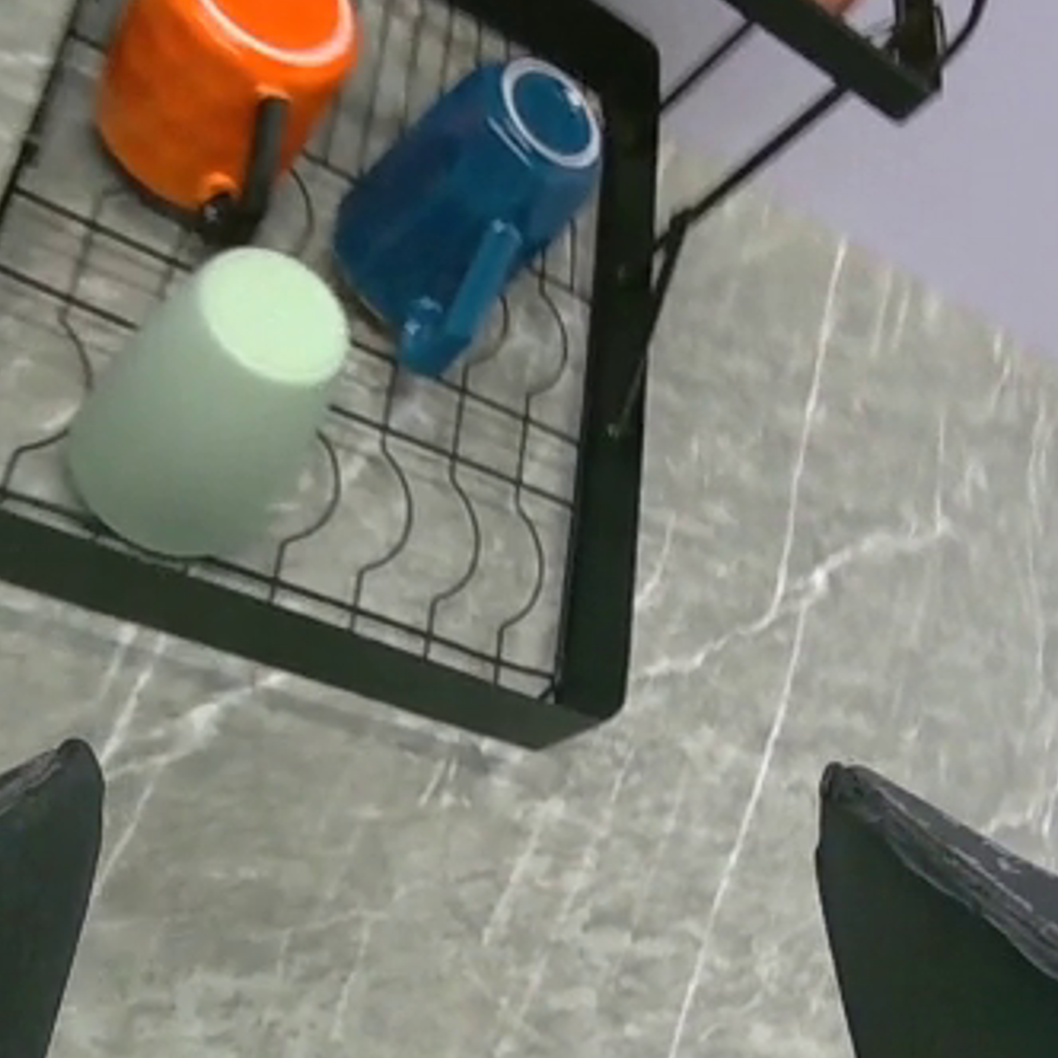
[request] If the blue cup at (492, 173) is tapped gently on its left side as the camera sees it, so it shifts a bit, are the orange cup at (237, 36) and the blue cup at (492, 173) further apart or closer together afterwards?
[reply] further apart
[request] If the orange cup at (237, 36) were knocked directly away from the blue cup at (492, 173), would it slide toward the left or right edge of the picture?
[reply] left
